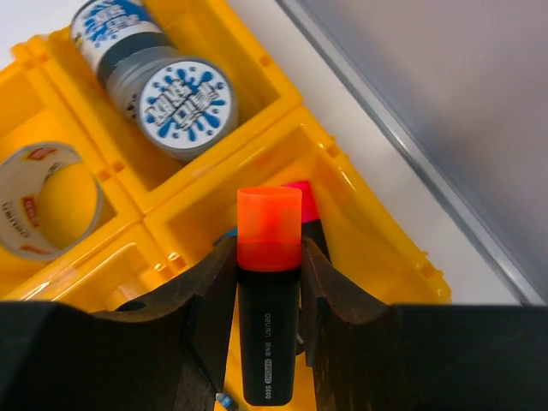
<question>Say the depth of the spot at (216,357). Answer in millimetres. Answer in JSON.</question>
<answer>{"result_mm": 92}</answer>
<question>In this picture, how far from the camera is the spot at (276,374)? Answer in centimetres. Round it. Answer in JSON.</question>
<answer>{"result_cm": 13}</answer>
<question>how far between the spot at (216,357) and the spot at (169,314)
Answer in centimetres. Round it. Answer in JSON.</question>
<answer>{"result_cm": 4}</answer>
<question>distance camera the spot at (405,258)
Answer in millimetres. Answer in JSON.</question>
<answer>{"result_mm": 194}</answer>
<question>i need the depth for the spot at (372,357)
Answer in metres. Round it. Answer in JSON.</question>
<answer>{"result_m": 0.03}</answer>
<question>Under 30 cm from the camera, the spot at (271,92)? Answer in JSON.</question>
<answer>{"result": true}</answer>
